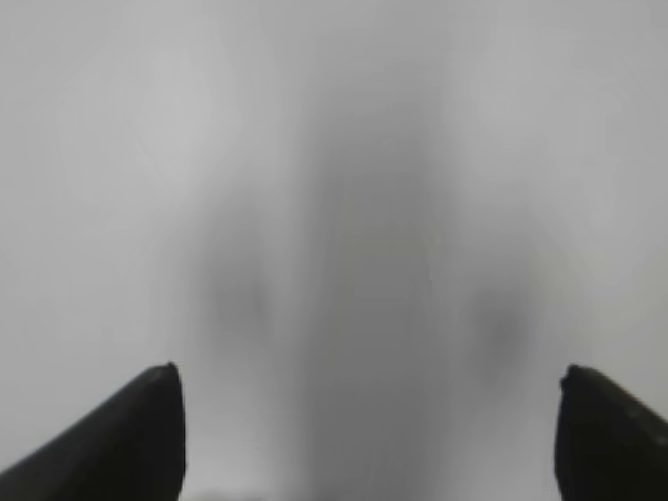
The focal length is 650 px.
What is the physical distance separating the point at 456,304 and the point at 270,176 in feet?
0.269

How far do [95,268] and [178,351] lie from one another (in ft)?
0.132

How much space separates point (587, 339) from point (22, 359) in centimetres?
20.3

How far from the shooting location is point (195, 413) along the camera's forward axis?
240 millimetres

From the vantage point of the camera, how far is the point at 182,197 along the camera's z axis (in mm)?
225

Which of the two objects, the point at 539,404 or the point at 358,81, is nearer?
the point at 358,81

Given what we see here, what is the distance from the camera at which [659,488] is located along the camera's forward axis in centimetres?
8.3

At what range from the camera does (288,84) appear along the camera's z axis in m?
0.221

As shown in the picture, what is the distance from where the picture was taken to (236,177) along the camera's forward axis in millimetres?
225

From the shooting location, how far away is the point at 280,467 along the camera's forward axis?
0.246 m

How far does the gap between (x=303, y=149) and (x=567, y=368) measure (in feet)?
0.422

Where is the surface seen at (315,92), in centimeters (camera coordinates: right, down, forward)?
(-0.6, -5.4, 22.2)

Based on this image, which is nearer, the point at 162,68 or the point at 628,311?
the point at 162,68

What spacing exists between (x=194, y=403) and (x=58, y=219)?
79mm

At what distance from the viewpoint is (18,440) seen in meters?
0.238

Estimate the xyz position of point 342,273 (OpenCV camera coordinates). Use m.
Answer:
(0.003, 0.008, 0.234)

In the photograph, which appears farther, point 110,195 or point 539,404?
point 539,404

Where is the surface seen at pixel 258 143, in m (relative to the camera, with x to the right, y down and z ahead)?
(-0.026, -0.037, 0.224)

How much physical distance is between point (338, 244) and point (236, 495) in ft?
0.333

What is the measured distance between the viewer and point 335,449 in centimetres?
24.6

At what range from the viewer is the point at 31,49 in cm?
21.3
